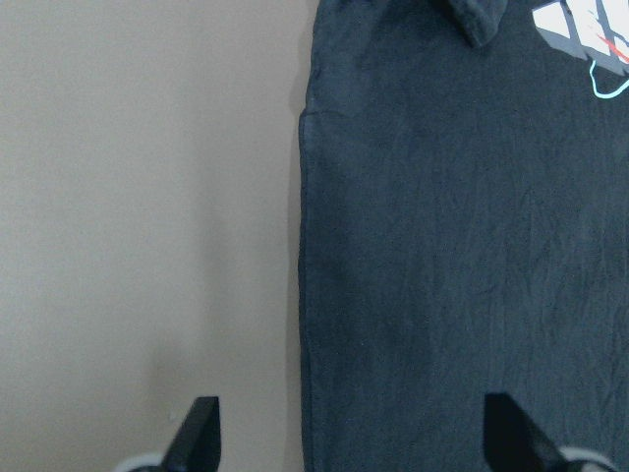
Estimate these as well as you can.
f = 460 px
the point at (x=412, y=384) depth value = 25.4 centimetres.
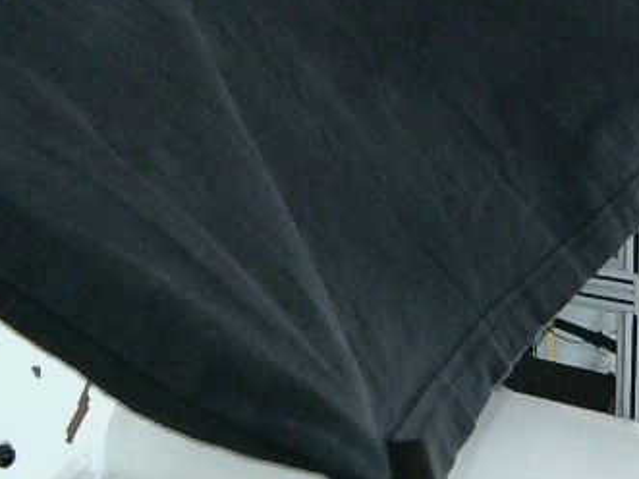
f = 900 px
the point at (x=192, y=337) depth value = 14.9 centimetres.
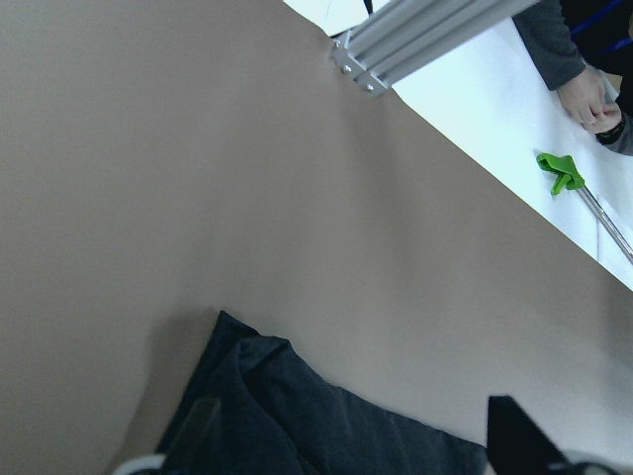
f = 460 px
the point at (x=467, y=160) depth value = 59.7 centimetres.
